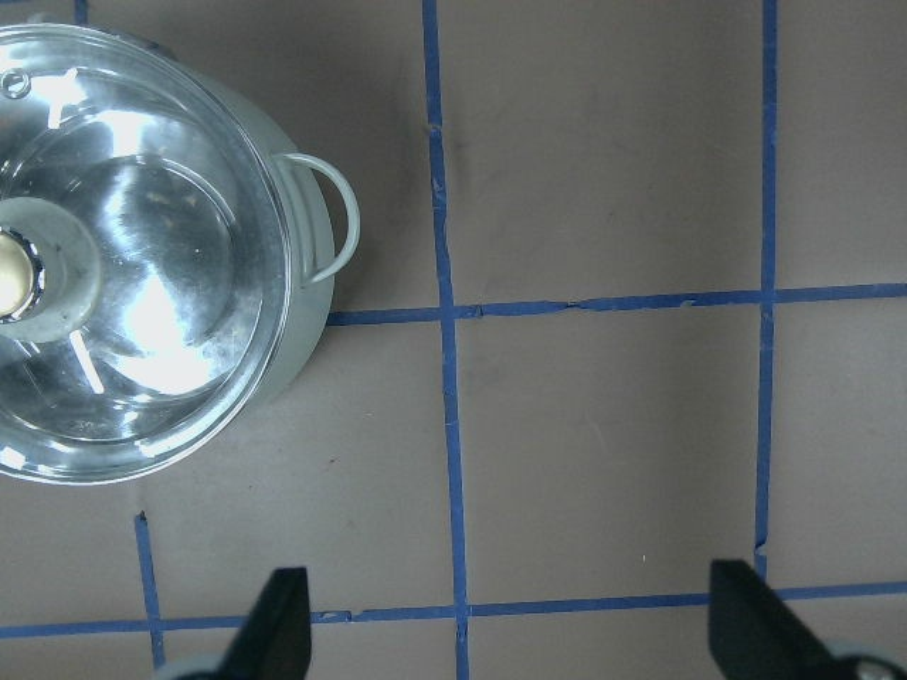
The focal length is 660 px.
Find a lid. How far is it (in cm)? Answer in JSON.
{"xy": [146, 261], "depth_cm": 43.3}
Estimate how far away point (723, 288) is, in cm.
48.8
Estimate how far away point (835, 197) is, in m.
0.478
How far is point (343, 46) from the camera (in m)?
0.461
